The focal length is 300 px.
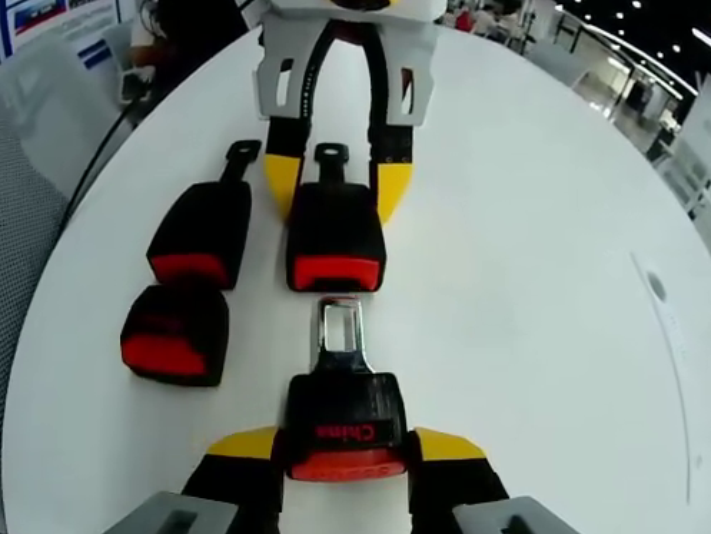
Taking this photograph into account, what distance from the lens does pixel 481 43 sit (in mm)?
888

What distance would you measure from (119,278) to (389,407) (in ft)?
0.610

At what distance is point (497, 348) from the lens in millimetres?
167

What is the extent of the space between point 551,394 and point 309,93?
9.20 inches

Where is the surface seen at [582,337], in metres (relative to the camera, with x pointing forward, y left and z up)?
(0.179, -0.174, -0.050)

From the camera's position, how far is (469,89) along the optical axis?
0.448m

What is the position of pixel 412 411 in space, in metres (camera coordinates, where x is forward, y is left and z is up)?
(0.140, -0.030, -0.073)

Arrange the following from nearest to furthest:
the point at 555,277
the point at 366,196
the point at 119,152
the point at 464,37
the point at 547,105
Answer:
the point at 366,196
the point at 555,277
the point at 119,152
the point at 547,105
the point at 464,37

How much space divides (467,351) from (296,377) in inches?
3.91

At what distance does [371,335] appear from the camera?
0.533 feet

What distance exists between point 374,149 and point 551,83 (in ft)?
3.461

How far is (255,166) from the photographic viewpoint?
0.772 ft

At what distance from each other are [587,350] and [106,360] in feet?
1.064

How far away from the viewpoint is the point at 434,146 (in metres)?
0.290

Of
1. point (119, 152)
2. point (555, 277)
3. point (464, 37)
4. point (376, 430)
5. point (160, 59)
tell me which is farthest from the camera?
point (160, 59)

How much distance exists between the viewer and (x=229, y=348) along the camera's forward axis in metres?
0.147

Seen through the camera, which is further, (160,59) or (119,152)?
(160,59)

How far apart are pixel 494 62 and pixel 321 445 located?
1.009m

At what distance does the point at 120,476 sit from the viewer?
0.303 feet

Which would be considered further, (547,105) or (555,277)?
(547,105)

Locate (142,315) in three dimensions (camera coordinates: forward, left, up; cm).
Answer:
(11.6, 10.0, -2.2)

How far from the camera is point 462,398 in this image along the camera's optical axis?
14.7 cm

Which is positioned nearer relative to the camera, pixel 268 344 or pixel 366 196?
pixel 268 344
